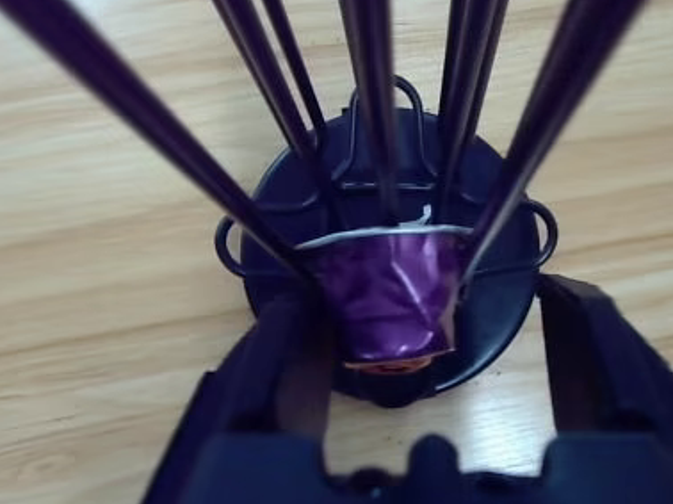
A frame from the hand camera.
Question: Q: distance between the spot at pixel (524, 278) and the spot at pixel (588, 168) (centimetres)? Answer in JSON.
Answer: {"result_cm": 5.5}

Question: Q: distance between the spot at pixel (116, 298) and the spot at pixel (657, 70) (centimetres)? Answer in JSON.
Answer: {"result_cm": 23.0}

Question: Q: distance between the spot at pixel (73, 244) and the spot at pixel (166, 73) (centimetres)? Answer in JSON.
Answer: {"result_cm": 7.5}

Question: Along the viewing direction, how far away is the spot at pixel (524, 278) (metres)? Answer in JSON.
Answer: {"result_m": 0.186}

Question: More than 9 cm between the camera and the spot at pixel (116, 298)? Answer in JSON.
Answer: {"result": true}

